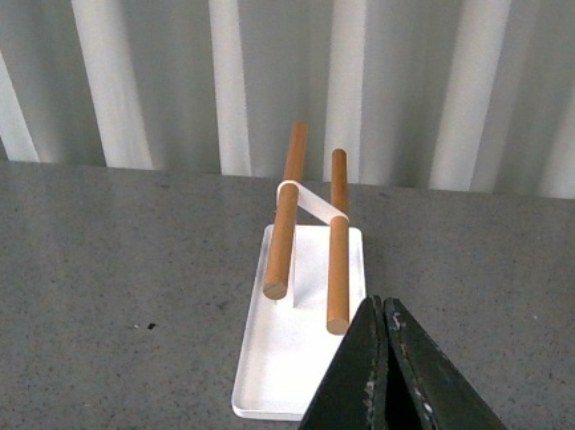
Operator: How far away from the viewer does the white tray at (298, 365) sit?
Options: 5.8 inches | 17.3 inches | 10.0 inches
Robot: 17.3 inches
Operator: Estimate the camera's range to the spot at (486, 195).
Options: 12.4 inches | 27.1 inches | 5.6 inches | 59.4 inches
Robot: 27.1 inches
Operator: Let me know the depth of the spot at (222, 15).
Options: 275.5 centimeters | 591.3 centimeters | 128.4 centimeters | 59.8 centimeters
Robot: 59.8 centimeters
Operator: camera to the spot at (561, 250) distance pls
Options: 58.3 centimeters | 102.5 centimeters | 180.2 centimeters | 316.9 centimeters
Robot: 58.3 centimeters
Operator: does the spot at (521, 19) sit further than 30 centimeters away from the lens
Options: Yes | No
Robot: Yes
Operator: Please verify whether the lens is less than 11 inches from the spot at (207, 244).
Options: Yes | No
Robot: No
